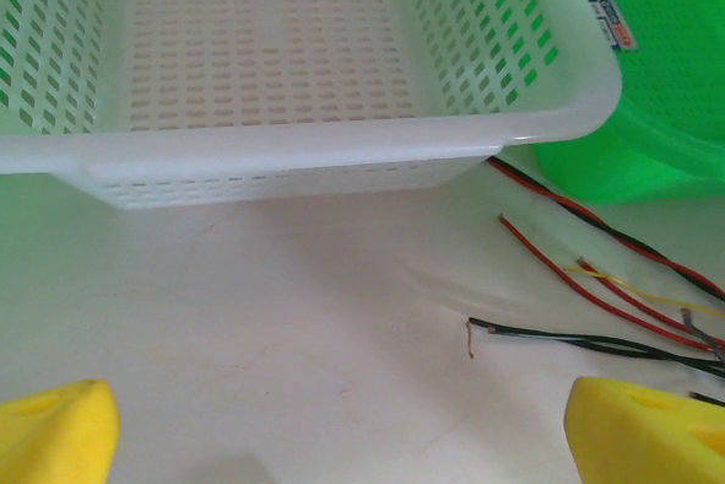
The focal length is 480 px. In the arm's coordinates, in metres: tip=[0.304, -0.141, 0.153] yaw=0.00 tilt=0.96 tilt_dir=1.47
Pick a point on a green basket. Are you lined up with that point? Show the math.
Green basket: at (660, 148)
Where the gripper would land if lowered vertically: (298, 450)
Gap right in the image ≈ 0.138 m
Gap up in the image ≈ 0.105 m
Image right, in the arm's axes = (cos(yaw), sin(yaw)) = (cos(0.00), sin(0.00)) = (1.000, 0.000)
Image up, in the arm's axes = (-sin(yaw), cos(yaw)) = (0.000, 1.000)
Move = gap right * image right + gap up * image up = 0.138 * (1.000, 0.000) + 0.105 * (0.000, 1.000) = (0.138, 0.105) m
New position = tip + move = (0.304, -0.141) + (0.138, 0.105) = (0.442, -0.036) m
Length of the move = sqrt(0.138^2 + 0.105^2) = 0.173 m
Lined up (within 0.02 m)? 0.173 >= 0.02, so no
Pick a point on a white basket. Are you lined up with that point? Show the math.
White basket: at (153, 68)
Where the gripper would land if lowered vertically: (298, 450)
Gap right in the image ≈ -0.095 m
Gap up in the image ≈ 0.210 m
Image right, in the arm's axes = (cos(yaw), sin(yaw)) = (cos(0.00), sin(0.00)) = (1.000, 0.000)
Image up, in the arm's axes = (-sin(yaw), cos(yaw)) = (0.000, 1.000)
Move = gap right * image right + gap up * image up = -0.095 * (1.000, 0.000) + 0.210 * (0.000, 1.000) = (-0.095, 0.210) m
New position = tip + move = (0.304, -0.141) + (-0.095, 0.210) = (0.209, 0.069) m
Length of the move = sqrt((-0.095)^2 + 0.210^2) = 0.230 m
Lined up (within 0.02 m)? 0.230 >= 0.02, so no
